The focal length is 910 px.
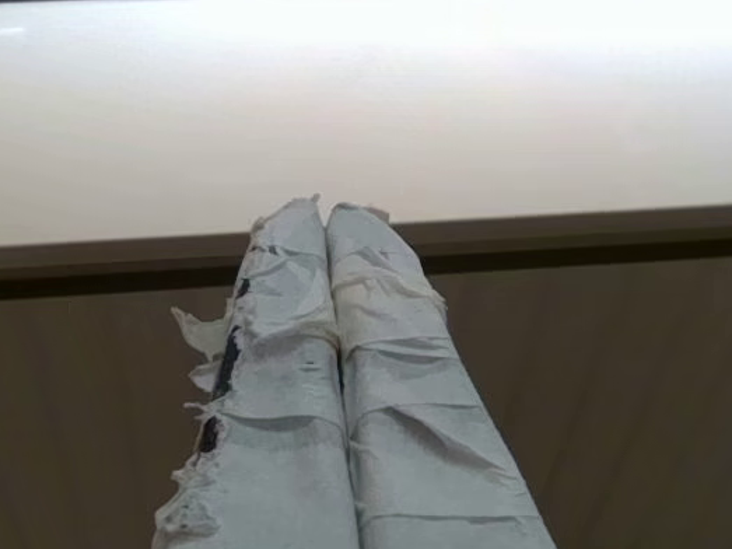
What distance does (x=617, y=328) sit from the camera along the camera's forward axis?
57.7 cm

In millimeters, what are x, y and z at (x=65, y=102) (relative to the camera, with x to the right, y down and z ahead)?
(-191, -108, 562)

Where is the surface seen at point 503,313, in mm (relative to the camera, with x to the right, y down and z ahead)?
(78, 23, 550)

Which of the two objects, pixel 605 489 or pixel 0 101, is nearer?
pixel 0 101

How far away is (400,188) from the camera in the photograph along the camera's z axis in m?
0.515

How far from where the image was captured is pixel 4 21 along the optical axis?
2.087 ft

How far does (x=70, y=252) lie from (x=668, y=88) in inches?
15.35

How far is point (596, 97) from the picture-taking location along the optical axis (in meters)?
0.602

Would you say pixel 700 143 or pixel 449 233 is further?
pixel 700 143

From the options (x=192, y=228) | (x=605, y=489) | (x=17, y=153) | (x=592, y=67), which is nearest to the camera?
(x=192, y=228)

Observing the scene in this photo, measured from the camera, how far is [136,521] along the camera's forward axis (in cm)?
63.6

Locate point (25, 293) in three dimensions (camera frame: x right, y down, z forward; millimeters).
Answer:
(-186, 11, 480)

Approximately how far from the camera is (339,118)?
56.6cm

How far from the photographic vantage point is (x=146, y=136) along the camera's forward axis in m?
0.538

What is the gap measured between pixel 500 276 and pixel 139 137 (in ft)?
0.742

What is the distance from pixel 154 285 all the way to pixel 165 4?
0.270 meters

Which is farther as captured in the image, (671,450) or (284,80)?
(671,450)

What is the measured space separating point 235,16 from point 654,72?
0.946 feet

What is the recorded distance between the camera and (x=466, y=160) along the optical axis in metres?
0.540

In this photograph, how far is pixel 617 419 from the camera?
0.642 metres

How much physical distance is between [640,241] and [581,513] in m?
0.263

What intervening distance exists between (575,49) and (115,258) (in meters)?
0.353

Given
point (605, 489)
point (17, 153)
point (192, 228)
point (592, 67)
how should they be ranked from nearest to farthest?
1. point (192, 228)
2. point (17, 153)
3. point (592, 67)
4. point (605, 489)
